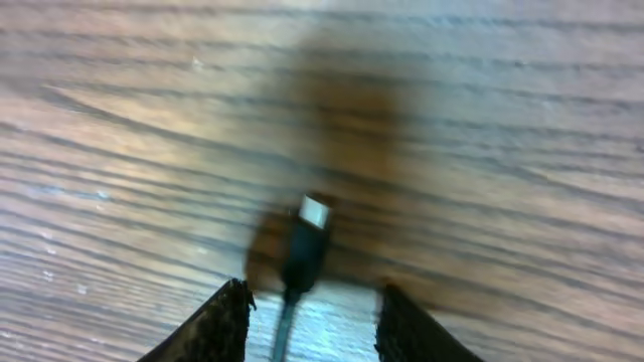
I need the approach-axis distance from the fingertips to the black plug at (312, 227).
0.4in.
